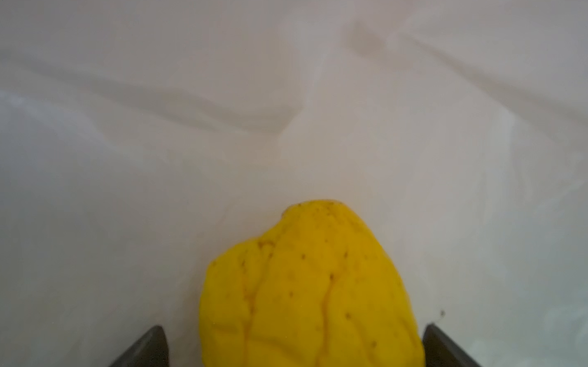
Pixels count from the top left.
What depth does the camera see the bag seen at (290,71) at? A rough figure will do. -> Roughly 16 centimeters.
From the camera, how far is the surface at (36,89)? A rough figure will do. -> Roughly 11 centimeters.
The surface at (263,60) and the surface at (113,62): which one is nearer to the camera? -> The surface at (113,62).
